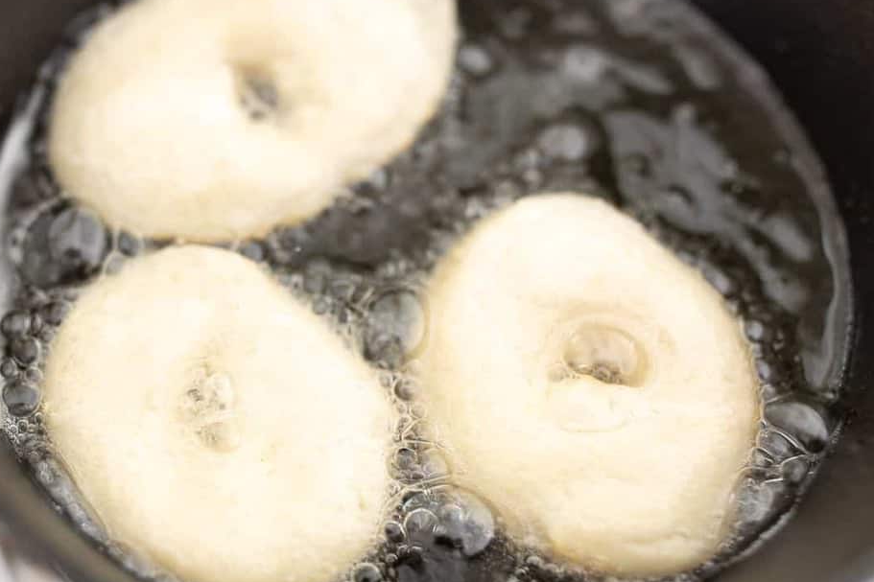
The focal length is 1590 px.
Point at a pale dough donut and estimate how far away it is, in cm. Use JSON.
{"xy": [591, 387], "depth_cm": 34.1}
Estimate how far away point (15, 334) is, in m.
0.359
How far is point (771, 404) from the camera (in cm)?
36.0
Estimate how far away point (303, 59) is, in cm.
38.4
